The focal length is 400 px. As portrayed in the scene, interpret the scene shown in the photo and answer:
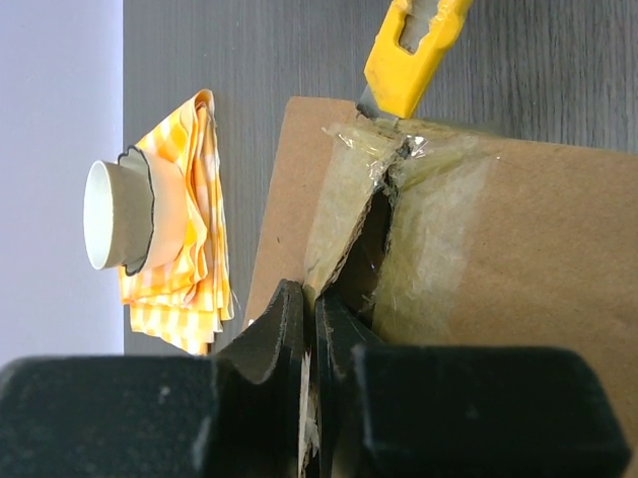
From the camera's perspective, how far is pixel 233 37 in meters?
0.37

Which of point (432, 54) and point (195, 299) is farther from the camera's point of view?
point (195, 299)

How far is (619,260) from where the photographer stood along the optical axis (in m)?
0.08

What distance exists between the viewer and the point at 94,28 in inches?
23.80

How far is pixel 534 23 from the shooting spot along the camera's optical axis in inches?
7.10

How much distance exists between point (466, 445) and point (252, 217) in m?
0.33

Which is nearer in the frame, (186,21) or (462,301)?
(462,301)

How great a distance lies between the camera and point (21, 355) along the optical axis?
54.4 centimetres

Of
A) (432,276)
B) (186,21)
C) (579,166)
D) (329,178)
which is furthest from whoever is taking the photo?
(186,21)

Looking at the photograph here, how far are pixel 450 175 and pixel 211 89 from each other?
0.36 m

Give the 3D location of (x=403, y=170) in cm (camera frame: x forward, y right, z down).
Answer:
(11.1, 2.4, -1.9)

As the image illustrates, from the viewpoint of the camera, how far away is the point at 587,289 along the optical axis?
0.269ft

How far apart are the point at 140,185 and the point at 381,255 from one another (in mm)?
350

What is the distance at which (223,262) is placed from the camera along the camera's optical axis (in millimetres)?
379

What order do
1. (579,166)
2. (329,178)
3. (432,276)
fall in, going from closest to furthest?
(579,166), (432,276), (329,178)

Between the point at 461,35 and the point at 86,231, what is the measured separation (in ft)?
1.42

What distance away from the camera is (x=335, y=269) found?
4.65 inches

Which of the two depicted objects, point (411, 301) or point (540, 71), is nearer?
point (411, 301)

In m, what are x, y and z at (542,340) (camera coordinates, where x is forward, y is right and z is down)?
(0.087, 0.049, 0.022)

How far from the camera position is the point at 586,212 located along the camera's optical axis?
8.3 centimetres

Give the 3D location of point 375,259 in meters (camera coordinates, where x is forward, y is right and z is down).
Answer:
(0.120, 0.017, 0.006)

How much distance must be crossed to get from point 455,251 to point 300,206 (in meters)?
0.07

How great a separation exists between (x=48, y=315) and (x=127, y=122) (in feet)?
1.00
